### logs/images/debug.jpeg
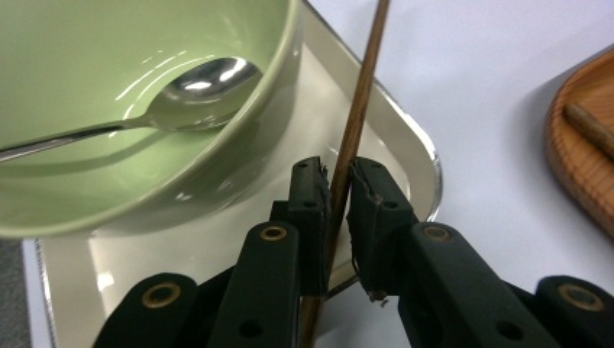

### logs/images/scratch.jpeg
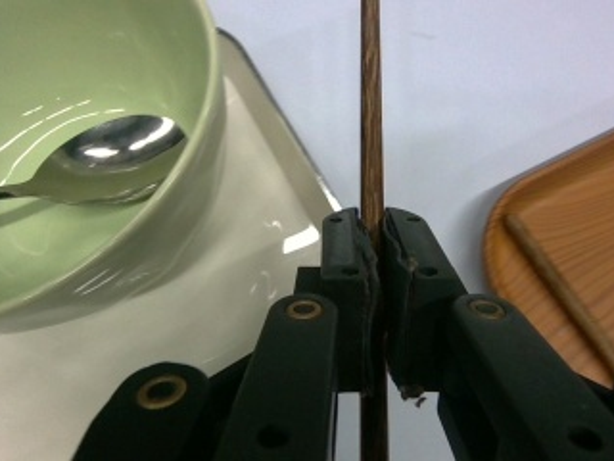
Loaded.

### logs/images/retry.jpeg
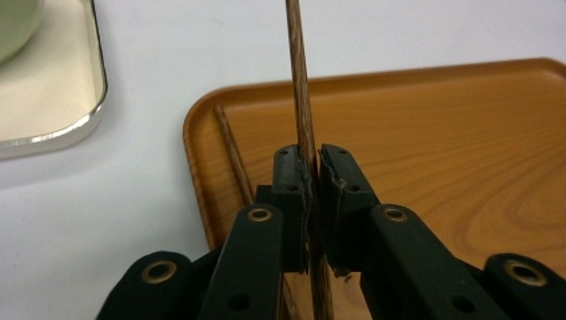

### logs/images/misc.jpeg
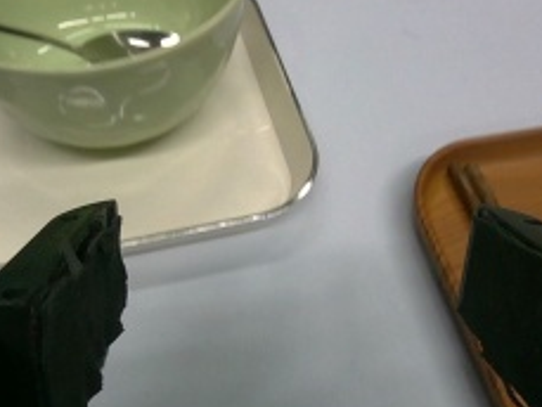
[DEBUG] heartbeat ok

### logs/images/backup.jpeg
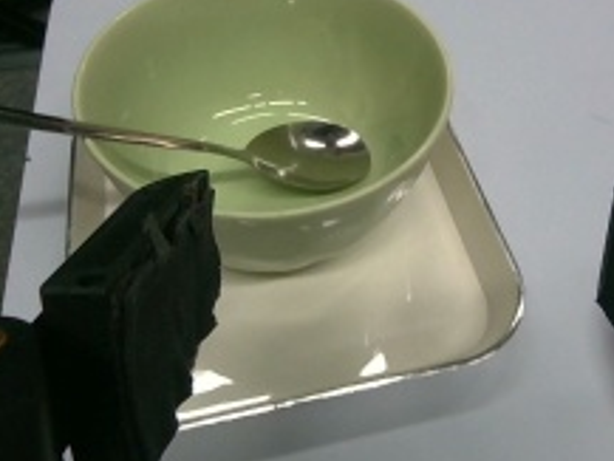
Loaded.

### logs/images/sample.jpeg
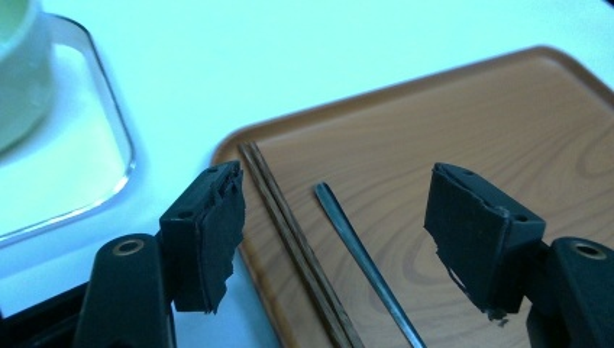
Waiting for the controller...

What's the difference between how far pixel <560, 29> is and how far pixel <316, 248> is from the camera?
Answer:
7.9 inches.
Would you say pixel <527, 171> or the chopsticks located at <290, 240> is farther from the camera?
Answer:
Pixel <527, 171>.
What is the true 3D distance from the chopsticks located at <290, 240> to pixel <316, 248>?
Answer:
0.6 inches.
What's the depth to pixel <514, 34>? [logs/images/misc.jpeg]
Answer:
10.9 inches.
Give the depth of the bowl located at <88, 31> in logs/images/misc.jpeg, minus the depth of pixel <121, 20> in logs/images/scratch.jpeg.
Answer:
3.9 inches.
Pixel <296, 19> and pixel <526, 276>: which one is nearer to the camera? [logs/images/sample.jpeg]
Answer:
Pixel <526, 276>.
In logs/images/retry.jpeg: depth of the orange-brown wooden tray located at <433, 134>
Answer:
7.9 inches.
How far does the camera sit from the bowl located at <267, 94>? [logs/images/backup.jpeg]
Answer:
10.1 inches.
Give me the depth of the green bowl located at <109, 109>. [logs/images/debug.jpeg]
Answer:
5.6 inches.
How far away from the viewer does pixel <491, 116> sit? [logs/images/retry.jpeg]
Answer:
9.0 inches.
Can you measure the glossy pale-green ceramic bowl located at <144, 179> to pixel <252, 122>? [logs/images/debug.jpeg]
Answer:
3.5 inches.
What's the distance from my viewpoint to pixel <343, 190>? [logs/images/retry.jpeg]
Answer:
3.0 inches.
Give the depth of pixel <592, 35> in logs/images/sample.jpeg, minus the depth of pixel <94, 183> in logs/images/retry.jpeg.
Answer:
9.8 inches.
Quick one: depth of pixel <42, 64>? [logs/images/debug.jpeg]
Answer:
4.9 inches.
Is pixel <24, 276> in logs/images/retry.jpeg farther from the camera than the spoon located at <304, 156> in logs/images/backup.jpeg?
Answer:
No.
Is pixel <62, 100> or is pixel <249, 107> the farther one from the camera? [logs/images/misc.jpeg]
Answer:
Pixel <249, 107>.
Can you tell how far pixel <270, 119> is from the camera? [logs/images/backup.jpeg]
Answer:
10.1 inches.
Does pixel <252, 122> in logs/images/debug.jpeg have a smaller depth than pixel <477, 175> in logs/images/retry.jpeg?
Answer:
Yes.
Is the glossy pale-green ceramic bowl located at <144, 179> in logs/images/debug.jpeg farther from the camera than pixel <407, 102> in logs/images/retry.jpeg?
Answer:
No.
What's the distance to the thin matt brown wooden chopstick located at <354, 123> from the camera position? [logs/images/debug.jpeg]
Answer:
5.0 inches.
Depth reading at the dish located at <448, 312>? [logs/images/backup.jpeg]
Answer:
8.6 inches.
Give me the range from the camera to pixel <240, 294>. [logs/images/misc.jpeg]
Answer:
7.2 inches.
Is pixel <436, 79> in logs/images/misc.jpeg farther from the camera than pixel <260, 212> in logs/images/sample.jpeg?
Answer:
Yes.
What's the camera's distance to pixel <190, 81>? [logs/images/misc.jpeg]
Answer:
7.2 inches.
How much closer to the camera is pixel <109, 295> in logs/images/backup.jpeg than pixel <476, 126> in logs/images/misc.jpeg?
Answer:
6.6 inches.
